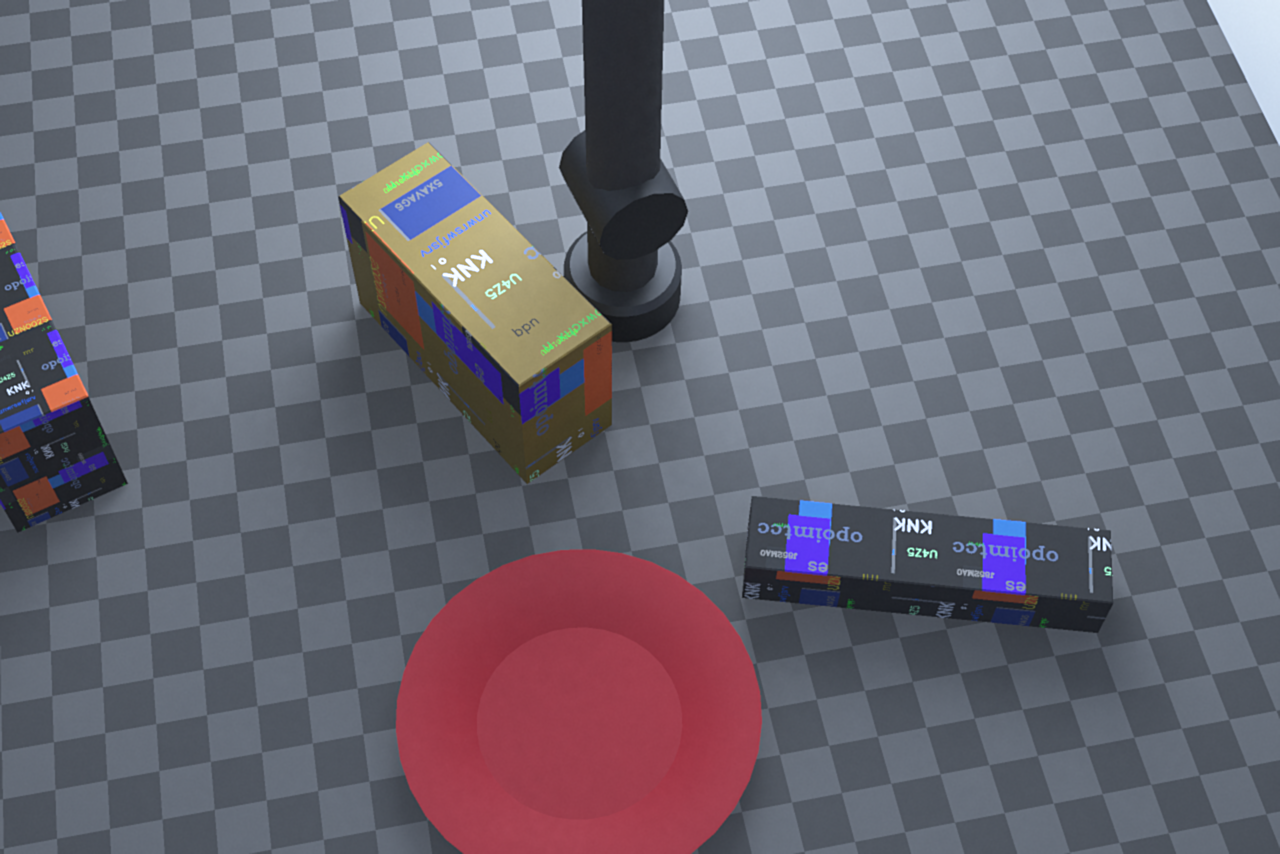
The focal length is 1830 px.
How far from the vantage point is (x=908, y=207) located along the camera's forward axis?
1.159 m

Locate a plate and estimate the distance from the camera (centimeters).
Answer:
(579, 710), 97.2 centimeters

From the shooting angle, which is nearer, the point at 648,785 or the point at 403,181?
the point at 648,785

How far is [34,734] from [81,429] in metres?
0.164

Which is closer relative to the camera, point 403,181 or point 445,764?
point 445,764

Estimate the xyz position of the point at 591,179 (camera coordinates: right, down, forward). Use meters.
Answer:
(-0.027, -0.136, 1.006)

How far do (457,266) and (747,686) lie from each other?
277mm

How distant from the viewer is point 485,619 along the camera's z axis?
99.1 centimetres

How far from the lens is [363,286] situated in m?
1.087

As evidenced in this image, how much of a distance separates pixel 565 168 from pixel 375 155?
0.198m

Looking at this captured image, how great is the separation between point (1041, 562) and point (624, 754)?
24.6 centimetres

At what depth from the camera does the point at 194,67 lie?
1.215 meters

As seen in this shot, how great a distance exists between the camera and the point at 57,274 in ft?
3.688

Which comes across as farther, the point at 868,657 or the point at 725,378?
the point at 725,378

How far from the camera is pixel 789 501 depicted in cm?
100.2

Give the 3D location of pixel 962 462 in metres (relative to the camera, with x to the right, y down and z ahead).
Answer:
(0.187, 0.021, 1.060)

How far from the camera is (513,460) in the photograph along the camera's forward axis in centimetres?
104.3

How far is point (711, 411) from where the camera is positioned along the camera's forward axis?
42.39 inches
